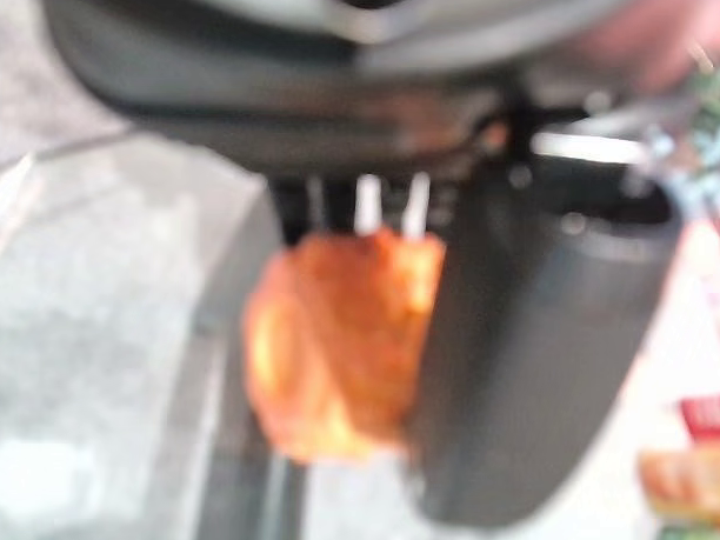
[request] nearer the camera? point [120, 88] or point [240, 332]
[reply] point [120, 88]
[request] Need the closer of point [58, 265] and point [253, 144] to the camera.
[reply] point [253, 144]
[request] Estimate the camera's range to point [693, 399]. Answer in cm. Digits only.
[reply] 33.0
[request] how about point [266, 490], is it farther than 30 centimetres from the camera
[reply] nope
[request] Point [13, 371] is how far from the camera? Answer in cm. Digits only.
[reply] 13.9
